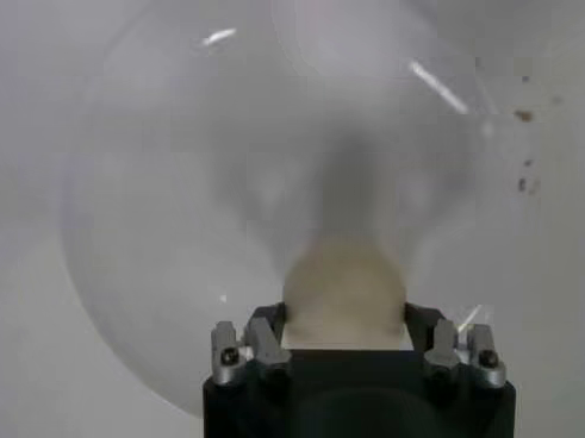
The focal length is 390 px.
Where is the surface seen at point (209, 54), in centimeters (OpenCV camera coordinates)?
(-5.8, -11.6, 28.0)

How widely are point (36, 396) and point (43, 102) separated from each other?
0.680ft

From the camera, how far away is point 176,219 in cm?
28.8

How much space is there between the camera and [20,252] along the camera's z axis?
11.39 inches

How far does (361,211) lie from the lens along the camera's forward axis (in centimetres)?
29.2

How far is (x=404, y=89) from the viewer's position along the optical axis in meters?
0.288

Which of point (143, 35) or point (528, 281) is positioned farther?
point (528, 281)

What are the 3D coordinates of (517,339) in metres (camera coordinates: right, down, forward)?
(0.184, 0.099, 0.301)

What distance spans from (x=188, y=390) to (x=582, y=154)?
1.191 ft

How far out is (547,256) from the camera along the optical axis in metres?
0.302

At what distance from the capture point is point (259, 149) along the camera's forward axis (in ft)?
0.945

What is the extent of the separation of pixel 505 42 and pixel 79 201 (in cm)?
34.6

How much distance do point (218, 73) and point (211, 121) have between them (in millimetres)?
35

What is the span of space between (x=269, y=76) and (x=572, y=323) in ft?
1.030

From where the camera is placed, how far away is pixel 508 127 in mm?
300

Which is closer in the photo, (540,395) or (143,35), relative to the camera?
(143,35)

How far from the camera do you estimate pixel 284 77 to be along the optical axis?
28.5 cm

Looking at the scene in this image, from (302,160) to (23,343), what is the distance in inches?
9.27

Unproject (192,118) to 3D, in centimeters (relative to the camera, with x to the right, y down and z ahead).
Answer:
(-7.0, -7.1, 28.4)

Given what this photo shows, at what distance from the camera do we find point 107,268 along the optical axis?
288 millimetres
